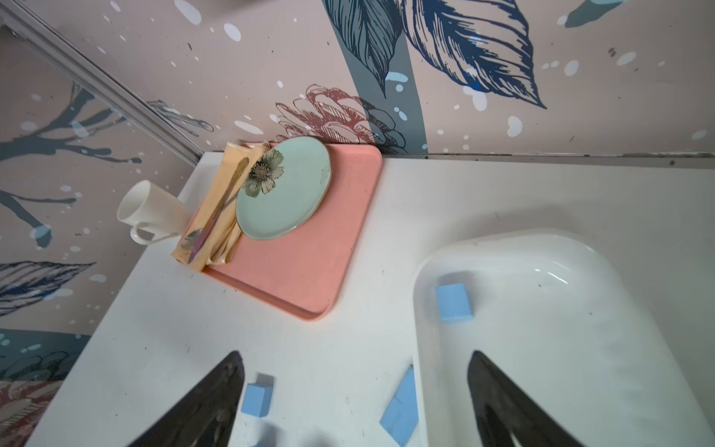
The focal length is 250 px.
Prompt: Find the left/right offset of the small blue block near (453, 298) relative to the tips of the gripper. Answer in a sentence.
Response: The arm's lateral step to align the jaws with the small blue block near (453, 298) is 3.8 in right.

Prompt: how much further does the gripper need to advance to be level with the small blue block near (453, 298)
Answer in a sentence.
Response: Ignoring sideways offset, the small blue block near (453, 298) is ahead of the fingertips along the tool axis by 5.1 in.

